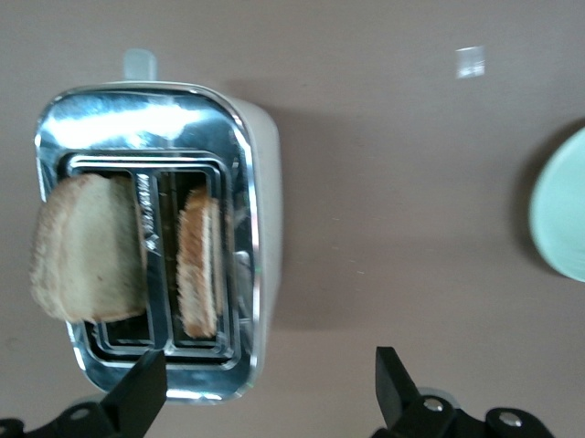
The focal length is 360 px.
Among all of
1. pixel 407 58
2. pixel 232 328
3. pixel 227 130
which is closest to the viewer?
pixel 227 130

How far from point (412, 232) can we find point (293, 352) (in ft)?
0.736

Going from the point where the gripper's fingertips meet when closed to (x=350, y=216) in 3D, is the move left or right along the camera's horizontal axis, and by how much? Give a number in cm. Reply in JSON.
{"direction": "right", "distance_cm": 7.6}

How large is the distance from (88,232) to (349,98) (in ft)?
0.954

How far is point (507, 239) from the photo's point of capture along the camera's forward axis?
0.425 metres

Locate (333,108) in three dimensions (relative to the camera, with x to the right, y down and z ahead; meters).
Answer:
(0.042, -0.128, 0.392)

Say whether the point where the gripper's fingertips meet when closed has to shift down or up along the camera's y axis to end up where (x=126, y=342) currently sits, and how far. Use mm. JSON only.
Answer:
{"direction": "down", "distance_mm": 32}

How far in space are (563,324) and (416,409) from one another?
0.472m

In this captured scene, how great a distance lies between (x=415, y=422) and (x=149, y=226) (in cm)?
20.8

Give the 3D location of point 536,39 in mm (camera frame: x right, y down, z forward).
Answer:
(251, -192, 367)

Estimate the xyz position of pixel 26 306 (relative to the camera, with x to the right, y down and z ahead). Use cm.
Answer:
(-36.3, 11.2, 47.4)

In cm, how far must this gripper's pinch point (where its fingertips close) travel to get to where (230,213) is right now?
10.8

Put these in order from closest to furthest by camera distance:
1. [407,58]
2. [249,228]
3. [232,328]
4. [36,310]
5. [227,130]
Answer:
1. [227,130]
2. [249,228]
3. [232,328]
4. [407,58]
5. [36,310]

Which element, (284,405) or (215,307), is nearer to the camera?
(215,307)

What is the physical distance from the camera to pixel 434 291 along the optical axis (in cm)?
44.7

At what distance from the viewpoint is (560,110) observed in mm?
384

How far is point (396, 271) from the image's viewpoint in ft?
1.448

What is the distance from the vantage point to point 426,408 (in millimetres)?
103

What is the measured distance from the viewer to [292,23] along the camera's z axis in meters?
0.371

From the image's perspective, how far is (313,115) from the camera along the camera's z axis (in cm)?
39.5

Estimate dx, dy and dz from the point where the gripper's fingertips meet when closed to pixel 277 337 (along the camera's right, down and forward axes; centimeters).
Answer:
(-1.4, 9.1, 30.9)

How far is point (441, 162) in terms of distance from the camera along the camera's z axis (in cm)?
40.4

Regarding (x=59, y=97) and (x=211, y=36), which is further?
(x=211, y=36)

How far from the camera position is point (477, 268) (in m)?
0.436

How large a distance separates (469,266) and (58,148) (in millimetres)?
437

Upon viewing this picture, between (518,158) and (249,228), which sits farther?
(518,158)

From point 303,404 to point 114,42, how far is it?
1.689 ft
